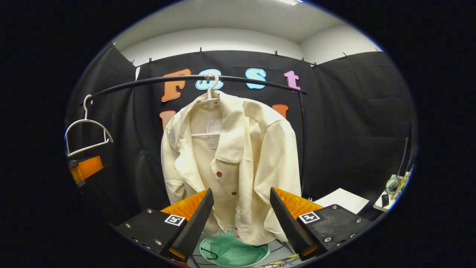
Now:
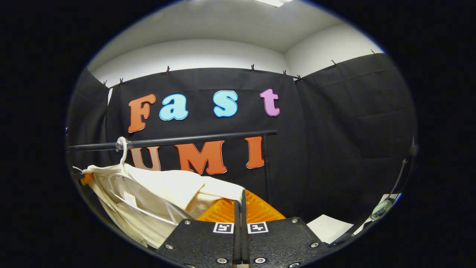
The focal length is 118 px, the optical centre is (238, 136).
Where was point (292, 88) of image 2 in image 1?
[310, 72]
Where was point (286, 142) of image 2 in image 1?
[306, 116]
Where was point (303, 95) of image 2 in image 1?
[319, 79]
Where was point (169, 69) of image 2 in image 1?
[201, 49]
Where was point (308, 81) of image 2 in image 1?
[323, 68]
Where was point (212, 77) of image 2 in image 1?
[242, 58]
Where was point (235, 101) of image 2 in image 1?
[264, 77]
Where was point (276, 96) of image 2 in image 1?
[297, 77]
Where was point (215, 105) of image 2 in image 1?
[247, 79]
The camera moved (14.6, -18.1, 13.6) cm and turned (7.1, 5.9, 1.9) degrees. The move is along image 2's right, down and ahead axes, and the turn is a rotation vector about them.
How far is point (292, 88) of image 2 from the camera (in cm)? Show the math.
Match in image 1: (310, 72)
Lens distortion: too large to triangulate
Depth: about 113.7 cm
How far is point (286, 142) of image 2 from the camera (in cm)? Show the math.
Match in image 1: (306, 116)
Lens distortion: too large to triangulate
Depth: about 103.0 cm
